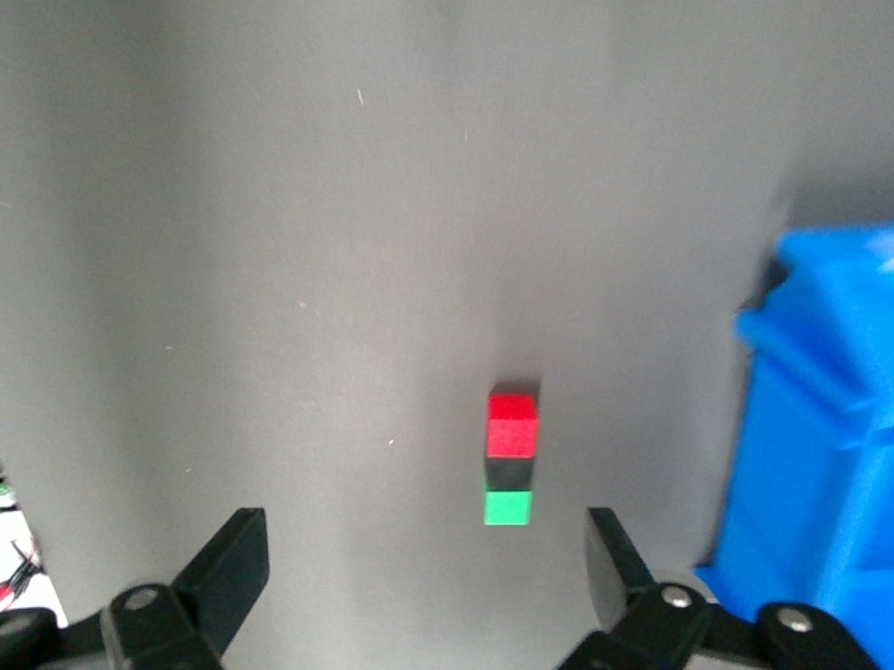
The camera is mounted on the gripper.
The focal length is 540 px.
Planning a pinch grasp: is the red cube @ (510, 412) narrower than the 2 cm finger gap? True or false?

false

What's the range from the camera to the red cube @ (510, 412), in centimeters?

40 cm

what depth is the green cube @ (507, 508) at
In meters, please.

0.44 m

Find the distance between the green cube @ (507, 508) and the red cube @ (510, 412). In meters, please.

0.09 m

